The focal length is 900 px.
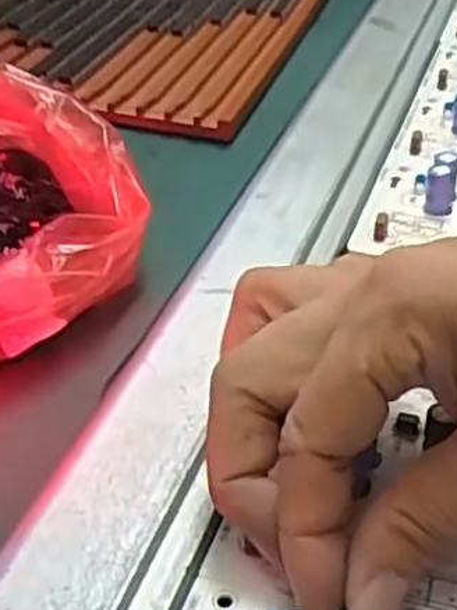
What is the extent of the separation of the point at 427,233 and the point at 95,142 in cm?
13.3

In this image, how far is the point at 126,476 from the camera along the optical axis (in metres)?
0.238

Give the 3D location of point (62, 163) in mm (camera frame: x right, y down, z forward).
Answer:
(-58, -50, 321)

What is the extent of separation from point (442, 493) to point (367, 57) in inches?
12.68

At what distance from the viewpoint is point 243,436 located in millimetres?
216

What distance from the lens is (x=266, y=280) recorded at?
0.786 feet

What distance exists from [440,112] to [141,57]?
15.3cm

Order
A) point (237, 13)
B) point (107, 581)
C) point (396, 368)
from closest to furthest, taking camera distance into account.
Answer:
point (396, 368) < point (107, 581) < point (237, 13)

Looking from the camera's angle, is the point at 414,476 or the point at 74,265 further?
the point at 74,265

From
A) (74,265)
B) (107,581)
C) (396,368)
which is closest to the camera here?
(396,368)

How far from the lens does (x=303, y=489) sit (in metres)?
0.199

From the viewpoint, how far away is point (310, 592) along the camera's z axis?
0.202m

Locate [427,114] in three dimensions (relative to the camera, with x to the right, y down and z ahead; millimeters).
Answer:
(96, -92, 438)

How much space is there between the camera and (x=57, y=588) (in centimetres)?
21.0

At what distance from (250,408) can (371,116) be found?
23.6cm

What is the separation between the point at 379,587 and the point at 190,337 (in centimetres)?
11.1

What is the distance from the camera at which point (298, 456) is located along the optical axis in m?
0.198

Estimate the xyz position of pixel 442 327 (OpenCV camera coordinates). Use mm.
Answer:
(44, 5, 185)

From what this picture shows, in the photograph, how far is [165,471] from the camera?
0.239 m

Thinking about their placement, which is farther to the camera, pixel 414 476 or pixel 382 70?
pixel 382 70

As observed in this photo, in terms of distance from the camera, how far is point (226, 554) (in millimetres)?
228

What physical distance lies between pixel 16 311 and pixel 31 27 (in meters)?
0.255

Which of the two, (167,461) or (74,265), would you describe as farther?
(74,265)
